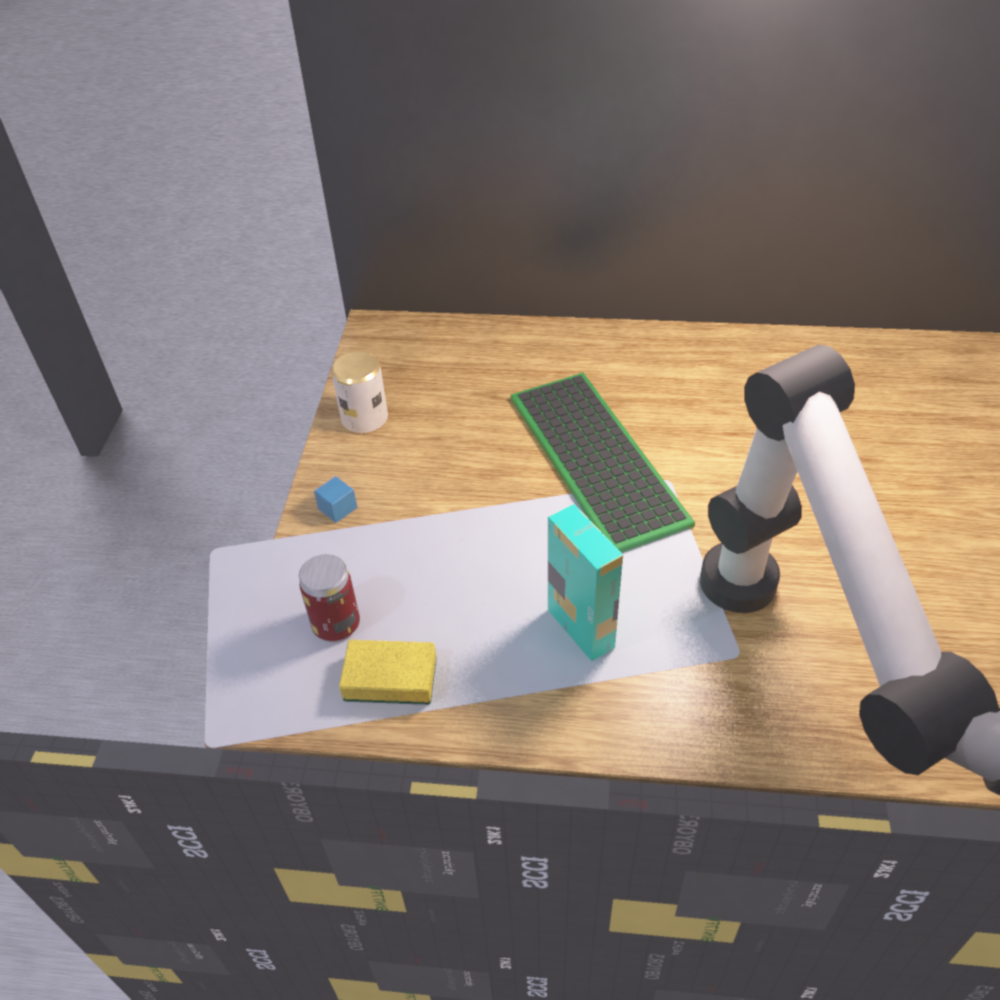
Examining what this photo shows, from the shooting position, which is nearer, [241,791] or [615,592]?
[241,791]

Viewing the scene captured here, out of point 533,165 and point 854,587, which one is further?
point 533,165

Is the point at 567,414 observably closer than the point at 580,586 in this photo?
No

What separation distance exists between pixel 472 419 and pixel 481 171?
0.386 metres

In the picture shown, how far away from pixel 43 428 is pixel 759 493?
1980 millimetres

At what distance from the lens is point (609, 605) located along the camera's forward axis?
1.200m

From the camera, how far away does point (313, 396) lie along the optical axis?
2.553 m

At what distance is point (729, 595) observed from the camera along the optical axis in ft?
4.231

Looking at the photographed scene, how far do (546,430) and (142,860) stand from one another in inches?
36.35

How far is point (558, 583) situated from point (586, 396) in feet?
1.420

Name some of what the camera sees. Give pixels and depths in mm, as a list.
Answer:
- can [359, 392]: 1502 mm
- sponge [388, 672]: 1228 mm

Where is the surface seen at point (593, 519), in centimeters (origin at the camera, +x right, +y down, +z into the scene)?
(13.2, 2.8, 141.2)

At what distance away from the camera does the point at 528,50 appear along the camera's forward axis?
1416 millimetres

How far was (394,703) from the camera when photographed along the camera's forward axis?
123.5 centimetres

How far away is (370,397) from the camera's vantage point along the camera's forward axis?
1517mm

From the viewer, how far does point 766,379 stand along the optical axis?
1036 mm

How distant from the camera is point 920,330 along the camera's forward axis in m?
1.693

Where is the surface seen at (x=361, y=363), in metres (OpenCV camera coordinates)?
(-0.209, -0.206, 1.512)
